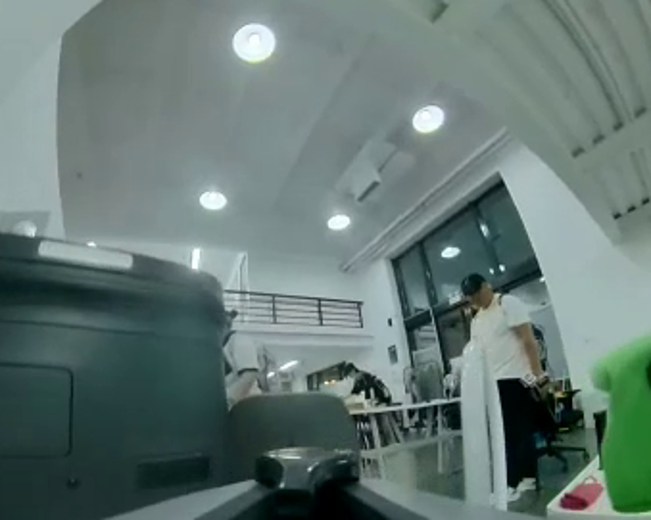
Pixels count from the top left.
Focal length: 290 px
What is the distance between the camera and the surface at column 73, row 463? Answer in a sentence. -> Seen from the camera, the surface at column 73, row 463 lies at a depth of 0.22 m.
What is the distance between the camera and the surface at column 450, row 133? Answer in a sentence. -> Seen from the camera, the surface at column 450, row 133 lies at a depth of 4.80 m.
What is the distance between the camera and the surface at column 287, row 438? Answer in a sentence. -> Seen from the camera, the surface at column 287, row 438 lies at a depth of 0.59 m.
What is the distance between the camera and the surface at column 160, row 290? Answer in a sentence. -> Seen from the camera, the surface at column 160, row 290 lies at a depth of 0.40 m.
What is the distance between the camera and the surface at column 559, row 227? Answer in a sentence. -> Seen from the camera, the surface at column 559, row 227 lies at a depth of 3.69 m.
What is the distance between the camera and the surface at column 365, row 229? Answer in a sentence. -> Seen from the camera, the surface at column 365, row 229 lies at a depth of 6.70 m.
